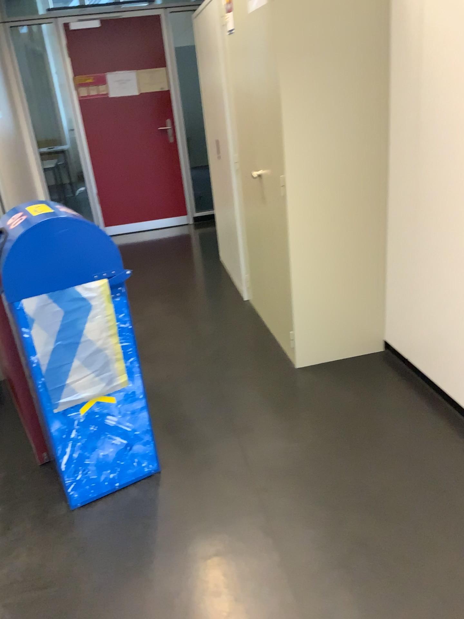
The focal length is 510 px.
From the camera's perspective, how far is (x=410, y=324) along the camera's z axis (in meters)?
2.46

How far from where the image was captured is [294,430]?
223cm

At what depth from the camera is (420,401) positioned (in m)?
2.34

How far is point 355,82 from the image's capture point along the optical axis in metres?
2.24

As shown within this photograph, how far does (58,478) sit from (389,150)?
2040 mm

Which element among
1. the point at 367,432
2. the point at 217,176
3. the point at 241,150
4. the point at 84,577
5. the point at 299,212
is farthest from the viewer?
the point at 217,176

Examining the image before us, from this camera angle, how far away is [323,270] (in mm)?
2547

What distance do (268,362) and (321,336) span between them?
33 centimetres

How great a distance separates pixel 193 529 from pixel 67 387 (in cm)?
66

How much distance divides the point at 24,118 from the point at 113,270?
3.44 metres

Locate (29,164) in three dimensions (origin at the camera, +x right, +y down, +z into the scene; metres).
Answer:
(-1.75, -1.20, 4.45)

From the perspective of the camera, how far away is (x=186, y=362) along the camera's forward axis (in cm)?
287

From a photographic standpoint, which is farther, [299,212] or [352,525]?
[299,212]

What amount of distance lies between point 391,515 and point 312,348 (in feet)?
3.51

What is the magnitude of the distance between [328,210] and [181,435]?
124 centimetres

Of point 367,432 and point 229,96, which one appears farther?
point 229,96

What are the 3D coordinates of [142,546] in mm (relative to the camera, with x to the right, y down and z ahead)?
(-298, 822, 1737)

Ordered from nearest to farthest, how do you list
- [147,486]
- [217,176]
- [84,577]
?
[84,577] < [147,486] < [217,176]

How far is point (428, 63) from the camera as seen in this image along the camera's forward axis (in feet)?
6.49

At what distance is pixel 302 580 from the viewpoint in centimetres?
156

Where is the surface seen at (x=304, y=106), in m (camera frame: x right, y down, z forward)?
(0.32, -0.85, 2.23)

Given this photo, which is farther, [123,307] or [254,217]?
[254,217]

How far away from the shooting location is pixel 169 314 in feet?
11.5
